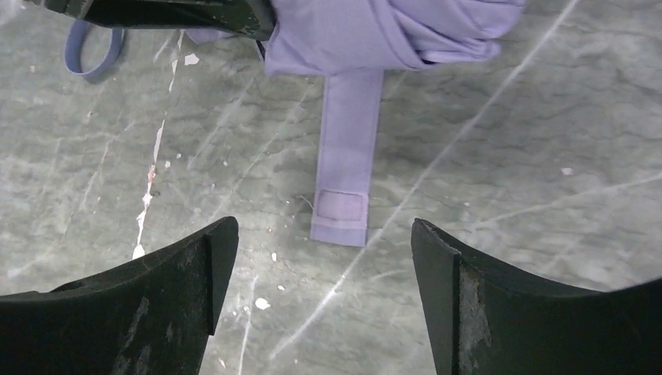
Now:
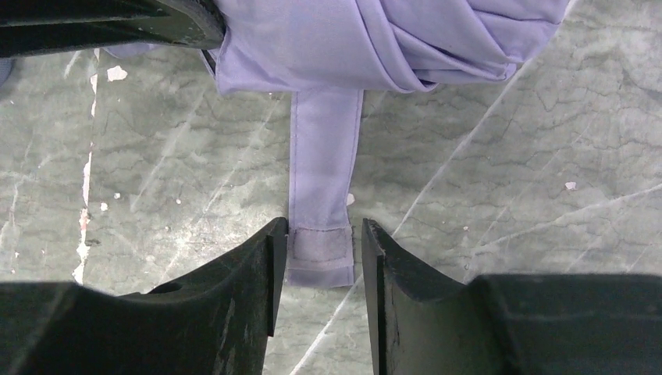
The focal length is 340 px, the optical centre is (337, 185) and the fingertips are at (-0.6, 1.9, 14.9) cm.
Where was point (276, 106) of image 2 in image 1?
[310, 89]
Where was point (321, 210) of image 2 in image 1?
[342, 176]
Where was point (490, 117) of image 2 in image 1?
[492, 105]
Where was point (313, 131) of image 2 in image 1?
[340, 111]
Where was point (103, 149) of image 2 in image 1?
[173, 118]
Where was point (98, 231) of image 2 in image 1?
[160, 184]
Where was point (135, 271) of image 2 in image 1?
[184, 220]
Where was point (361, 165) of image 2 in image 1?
[377, 141]
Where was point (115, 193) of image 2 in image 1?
[178, 153]
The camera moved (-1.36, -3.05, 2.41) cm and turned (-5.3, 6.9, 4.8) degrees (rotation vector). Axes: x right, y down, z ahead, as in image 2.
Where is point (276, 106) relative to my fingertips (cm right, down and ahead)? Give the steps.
Same point in image 1: (310, 89)
Lens distortion: small
Without the rotation = (310, 89) rotated by (5.3, -6.9, -4.8) degrees = (257, 56)
Disparity in y = 56 - 106 = -50 px
Pixels from centre = 56 - 185 = -129 px
Depth = (focal length · move down - pixels from centre · move ahead) / disparity = (340 · (-3.05) - (-129) · 2.41) / (-50) = (-1037 - (-310.89)) / (-50) = -726.11 / (-50) = 14.5 cm
Right of the camera = (x - centre x) · depth / focal length = (276 - 337) · 14.5 / 340 = -2.6 cm
Down from the camera = (y - centre y) · depth / focal length = (106 - 185) · 14.5 / 340 = -3.4 cm
From the fingertips = (right, down, depth) - fingertips = (-2.6, -3.4, 14.5) - (-0.6, 1.9, 14.9) = (-2.0, -5.3, -0.4) cm
Between the fingers? no
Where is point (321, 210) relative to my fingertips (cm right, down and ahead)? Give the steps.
Same point in image 1: (342, 176)
Lens distortion: small
Without the rotation = (342, 176) rotated by (5.3, -6.9, -4.8) degrees = (299, 146)
Disparity in y = 146 - 210 = -64 px
Pixels from centre = 146 - 185 = -39 px
Depth = (focal length · move down - pixels from centre · move ahead) / disparity = (340 · (-3.05) - (-39) · 2.41) / (-64) = (-1037 - (-93.99)) / (-64) = -943.01 / (-64) = 14.7 cm
Right of the camera = (x - centre x) · depth / focal length = (321 - 337) · 14.7 / 340 = -0.7 cm
Down from the camera = (y - centre y) · depth / focal length = (210 - 185) · 14.7 / 340 = 1.1 cm
From the fingertips = (right, down, depth) - fingertips = (-0.7, 1.1, 14.7) - (-0.6, 1.9, 14.9) = (-0.1, -0.8, -0.2) cm
Between the fingers? maybe
